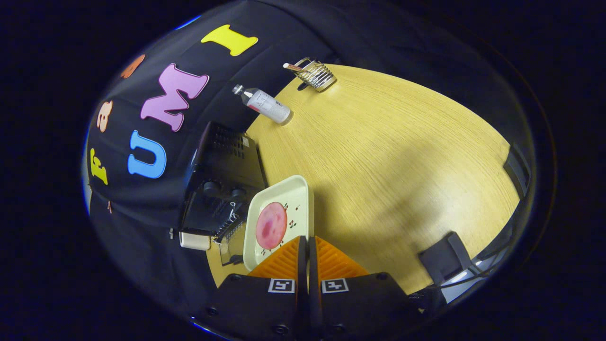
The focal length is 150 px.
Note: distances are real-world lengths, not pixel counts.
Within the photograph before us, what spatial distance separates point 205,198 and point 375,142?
372mm

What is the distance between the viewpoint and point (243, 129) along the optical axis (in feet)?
2.472

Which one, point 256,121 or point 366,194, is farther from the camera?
point 256,121

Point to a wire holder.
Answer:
[316,73]

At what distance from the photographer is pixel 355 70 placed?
0.313 metres

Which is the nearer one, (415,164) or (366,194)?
(415,164)

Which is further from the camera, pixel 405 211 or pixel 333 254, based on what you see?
pixel 405 211

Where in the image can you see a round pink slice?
(271, 226)

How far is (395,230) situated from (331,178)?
152mm

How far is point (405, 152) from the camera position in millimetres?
200

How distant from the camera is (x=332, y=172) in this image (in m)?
0.281

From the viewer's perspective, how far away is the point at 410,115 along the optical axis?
0.663 ft

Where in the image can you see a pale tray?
[298,189]

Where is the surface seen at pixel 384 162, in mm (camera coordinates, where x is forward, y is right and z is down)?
(221, 120, -26)

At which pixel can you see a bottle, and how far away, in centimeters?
(265, 104), 36.0 centimeters

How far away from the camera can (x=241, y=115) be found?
2.275 feet

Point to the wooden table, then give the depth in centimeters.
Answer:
(402, 156), 20.3 centimeters

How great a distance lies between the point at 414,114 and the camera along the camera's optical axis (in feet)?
0.645

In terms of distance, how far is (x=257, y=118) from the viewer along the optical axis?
1.995ft

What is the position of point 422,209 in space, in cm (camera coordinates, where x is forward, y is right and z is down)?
(16.3, 15.5, 5.0)

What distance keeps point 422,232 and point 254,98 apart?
18.48 inches

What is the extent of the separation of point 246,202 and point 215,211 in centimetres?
11.3

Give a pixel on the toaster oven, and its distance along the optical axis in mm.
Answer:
[222, 189], 294 mm
